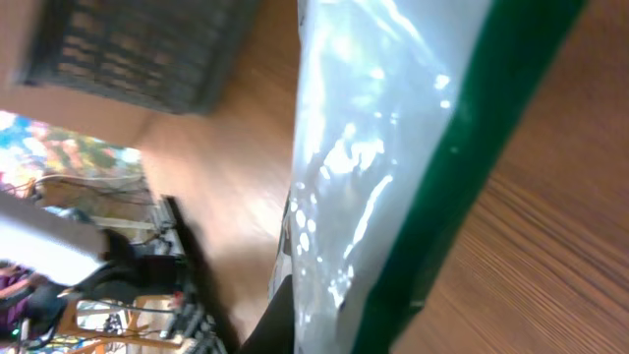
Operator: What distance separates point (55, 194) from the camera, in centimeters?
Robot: 214.2cm
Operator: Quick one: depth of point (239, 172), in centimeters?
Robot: 51.1cm
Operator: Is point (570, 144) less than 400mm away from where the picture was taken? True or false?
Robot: True
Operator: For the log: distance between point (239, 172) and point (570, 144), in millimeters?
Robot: 415mm
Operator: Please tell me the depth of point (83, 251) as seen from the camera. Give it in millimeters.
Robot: 395mm
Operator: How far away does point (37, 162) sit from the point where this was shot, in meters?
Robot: 2.195m
